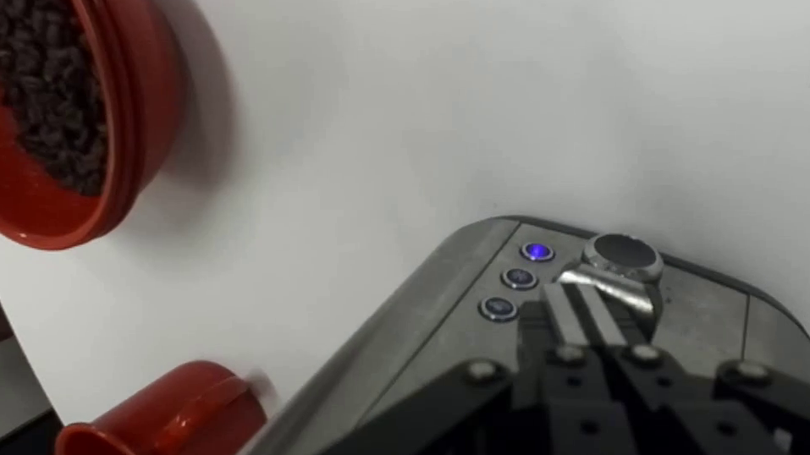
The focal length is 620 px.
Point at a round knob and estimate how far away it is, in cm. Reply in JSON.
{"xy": [619, 254], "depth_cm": 20.3}
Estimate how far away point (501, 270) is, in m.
0.22
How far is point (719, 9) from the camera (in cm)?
21.2
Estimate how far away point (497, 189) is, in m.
0.27
